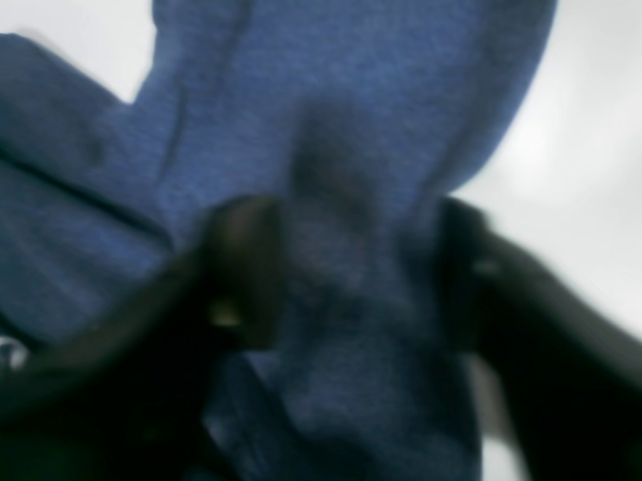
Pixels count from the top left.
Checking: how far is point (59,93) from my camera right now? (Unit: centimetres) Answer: around 16.2 cm
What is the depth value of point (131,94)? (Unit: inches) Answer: around 6.0 in
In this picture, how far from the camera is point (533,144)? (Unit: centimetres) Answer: around 9.7 cm
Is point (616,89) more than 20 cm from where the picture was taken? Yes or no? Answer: no
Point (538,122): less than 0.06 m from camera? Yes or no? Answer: no
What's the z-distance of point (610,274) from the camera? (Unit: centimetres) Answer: around 9.1 cm
